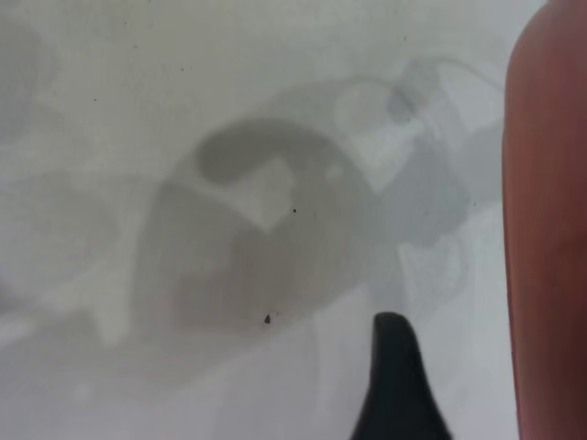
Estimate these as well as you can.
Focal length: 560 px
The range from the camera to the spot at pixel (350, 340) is 13.3 inches.
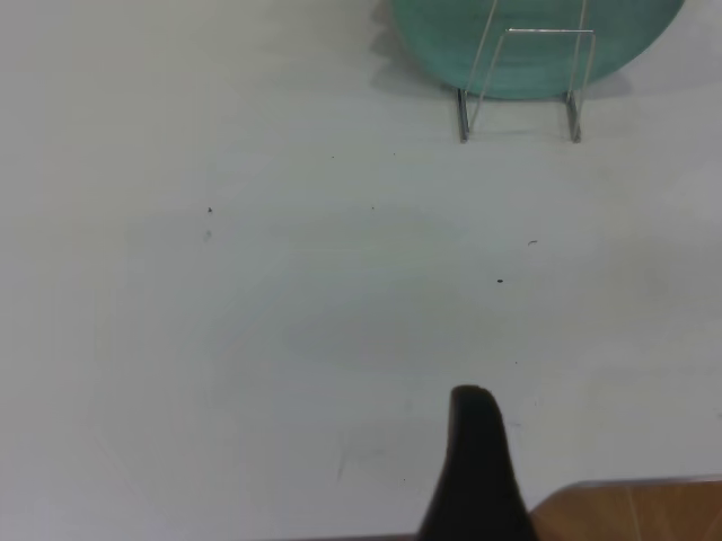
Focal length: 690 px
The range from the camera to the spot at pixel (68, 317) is 18.3 inches.
